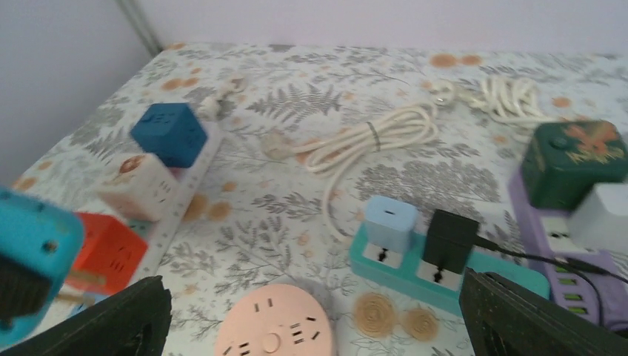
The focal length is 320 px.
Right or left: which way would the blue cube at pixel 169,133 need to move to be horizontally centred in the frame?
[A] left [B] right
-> B
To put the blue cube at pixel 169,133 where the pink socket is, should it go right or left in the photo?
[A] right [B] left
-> A
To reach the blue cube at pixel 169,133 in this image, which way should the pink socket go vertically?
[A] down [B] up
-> B
